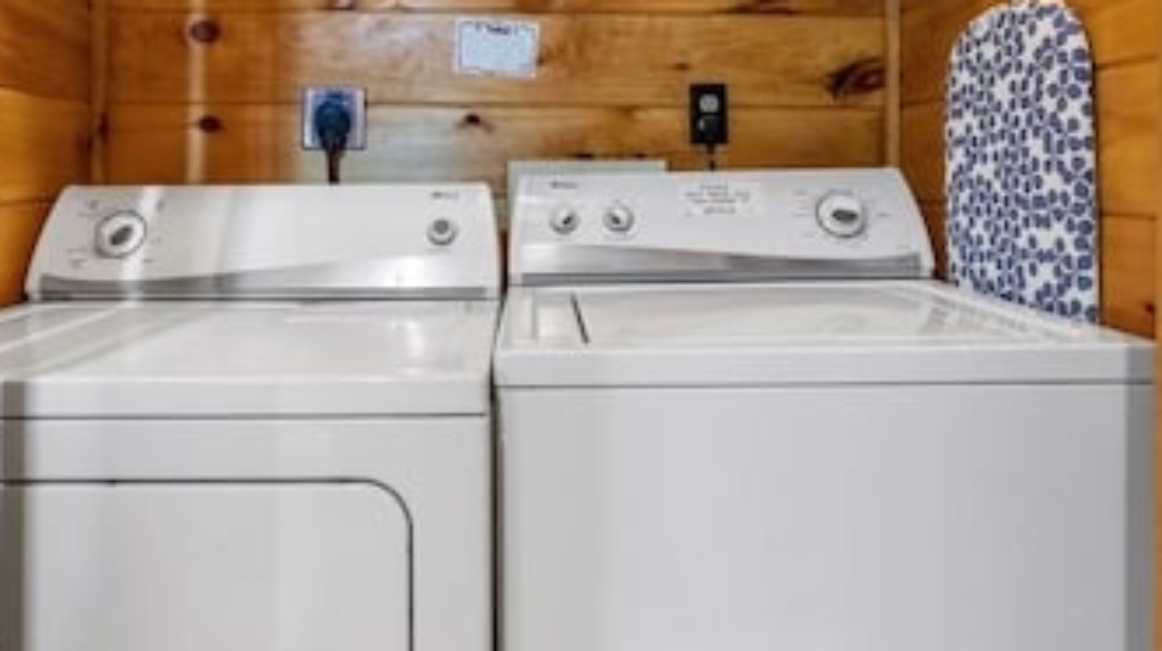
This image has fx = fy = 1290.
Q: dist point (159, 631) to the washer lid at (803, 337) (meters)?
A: Just about 0.66 meters.
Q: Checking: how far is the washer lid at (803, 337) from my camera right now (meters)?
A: 1.27 meters from the camera.
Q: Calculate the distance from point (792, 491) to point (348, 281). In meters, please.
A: Close to 0.74 meters.
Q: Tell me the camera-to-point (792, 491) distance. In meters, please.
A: 1.20 meters, roughly.
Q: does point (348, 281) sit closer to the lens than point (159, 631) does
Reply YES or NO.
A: NO.
